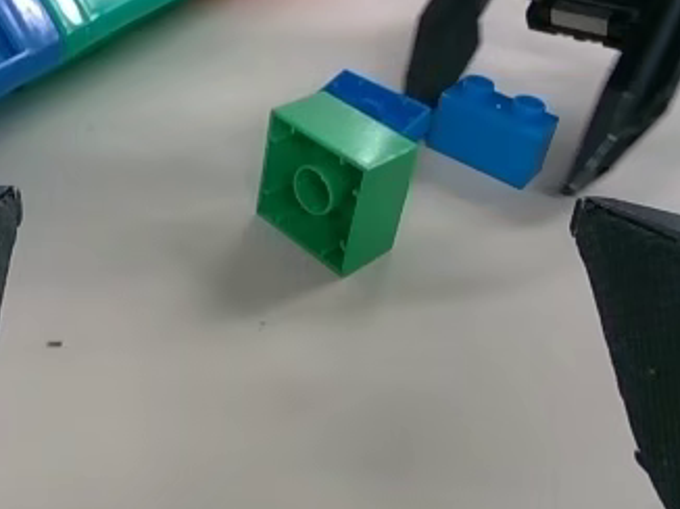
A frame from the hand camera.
> Compare the depth of point 249,55 and point 322,232; which is closer to the camera? Answer in a sentence.
The nearer to the camera, of point 249,55 and point 322,232, is point 322,232.
> Depth reading at point 80,38? Answer in a sentence.
Point 80,38 has a depth from the camera of 7.7 in.
> Of point 416,328 and point 274,455, which is a longer way from the camera? Answer in a sentence.
Between point 416,328 and point 274,455, the one lying at greater depth is point 416,328.
> What is the distance between the camera and point 138,55? Answer in a sentence.
The distance between the lens and point 138,55 is 10.3 in.
> Based on this photo, what's the distance between point 80,38 and point 274,455? Answer in a sentence.
The distance separating point 80,38 and point 274,455 is roughly 4.5 in.
> What's the camera depth reading for point 34,122? Answer in a sentence.
Seen from the camera, point 34,122 lies at a depth of 8.6 in.
> For the log: distance between point 249,55 and point 34,122? Answer in a sentence.
The straight-line distance between point 249,55 and point 34,122 is 3.3 in.
